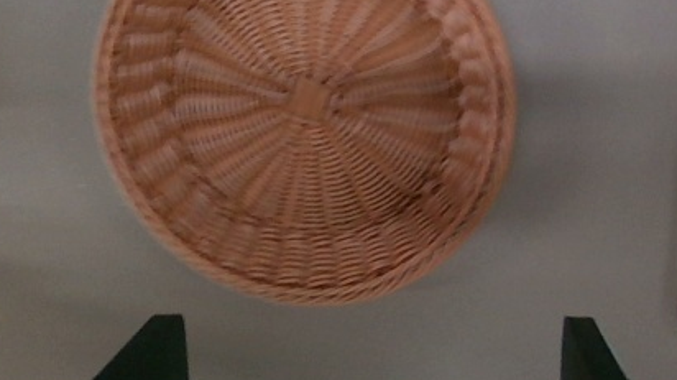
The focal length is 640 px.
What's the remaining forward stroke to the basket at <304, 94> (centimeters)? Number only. 32.4
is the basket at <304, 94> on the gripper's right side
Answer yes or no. No
